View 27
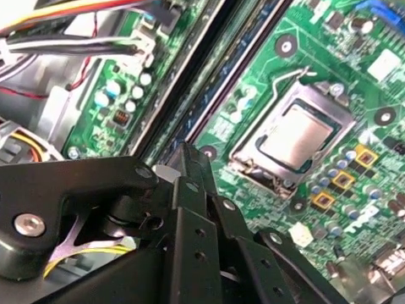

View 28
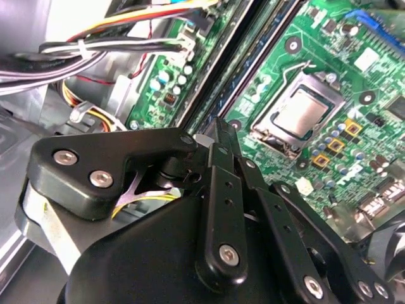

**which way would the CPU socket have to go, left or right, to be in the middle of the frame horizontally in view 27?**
Left.

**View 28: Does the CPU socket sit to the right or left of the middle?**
Right.

